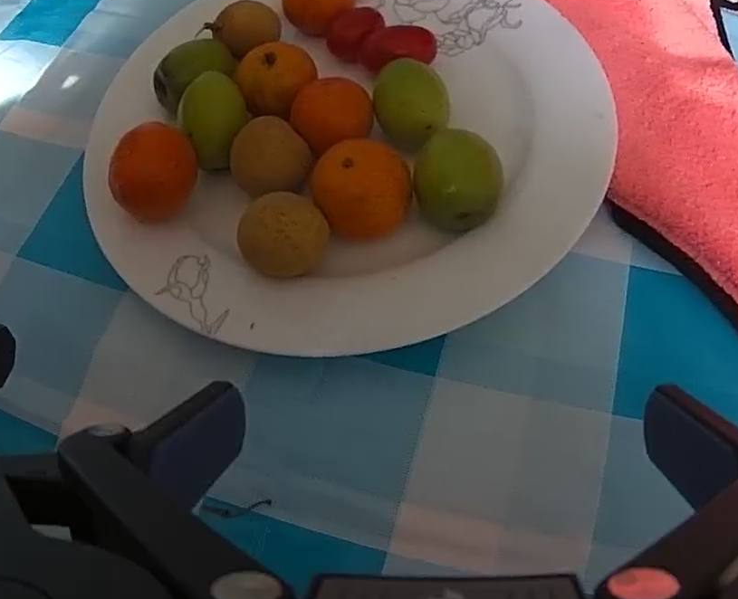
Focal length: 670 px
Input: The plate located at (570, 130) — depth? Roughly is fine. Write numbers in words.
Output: nine inches
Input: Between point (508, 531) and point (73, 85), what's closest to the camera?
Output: point (508, 531)
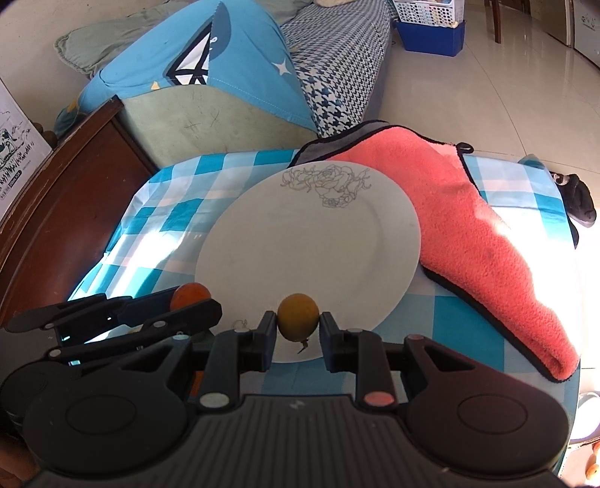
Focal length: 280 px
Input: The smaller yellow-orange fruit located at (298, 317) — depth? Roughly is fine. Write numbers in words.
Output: five inches
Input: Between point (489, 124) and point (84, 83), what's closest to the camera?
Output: point (84, 83)
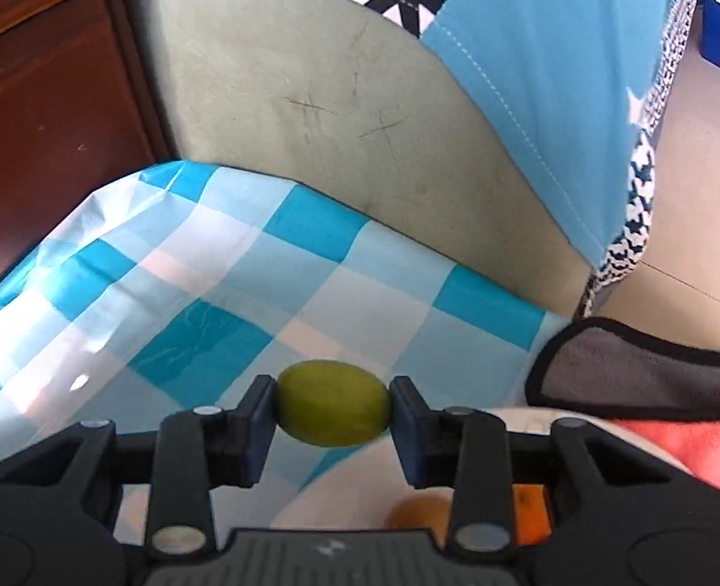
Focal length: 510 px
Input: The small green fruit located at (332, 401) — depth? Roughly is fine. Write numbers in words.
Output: five inches
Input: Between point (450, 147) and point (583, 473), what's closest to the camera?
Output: point (583, 473)
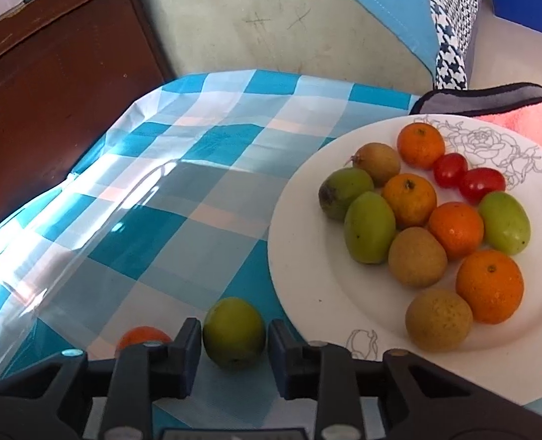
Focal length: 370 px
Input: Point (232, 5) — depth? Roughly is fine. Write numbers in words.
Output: thirteen inches
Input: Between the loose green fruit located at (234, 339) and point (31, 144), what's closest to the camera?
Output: the loose green fruit located at (234, 339)
